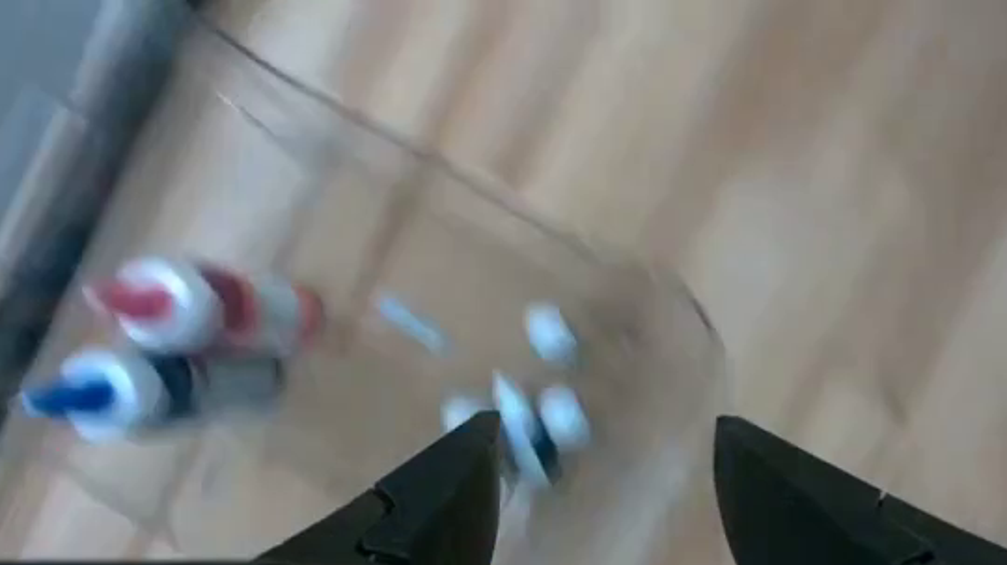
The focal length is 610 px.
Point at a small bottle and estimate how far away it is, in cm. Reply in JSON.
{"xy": [189, 306], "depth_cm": 20.5}
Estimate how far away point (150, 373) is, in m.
0.21
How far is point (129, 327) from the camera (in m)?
0.20
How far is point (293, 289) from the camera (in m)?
0.29
